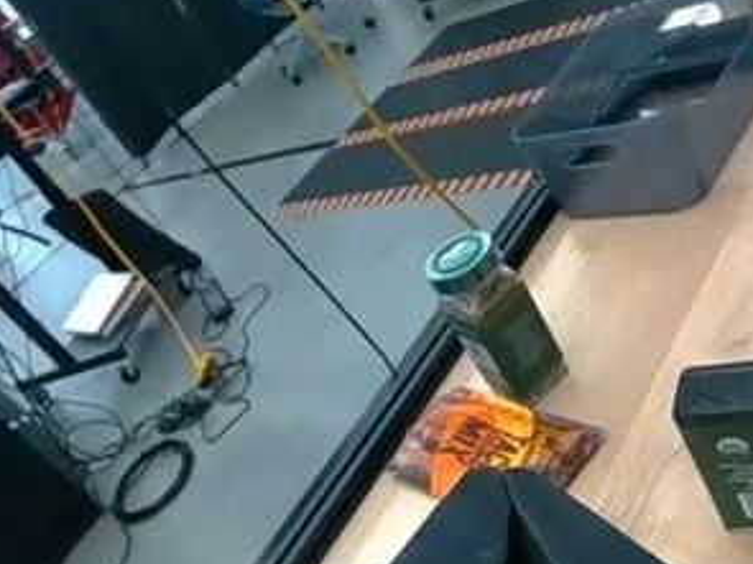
<question>To be horizontally centred in the wrist-camera photo, does the green-lidded jar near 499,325 need to move right or left?</question>
<answer>left</answer>
<question>With an aperture of 11 centimeters, is the gripper too narrow for the green-lidded jar?</question>
<answer>nope</answer>
<question>How should the green-lidded jar near 499,325 be displaced, using the camera's left/right, up/down and forward/back directions, so that it sits where the green lid near 465,261 is?</question>
<answer>left by 2.1 centimeters / up by 3.6 centimeters / back by 1.3 centimeters</answer>
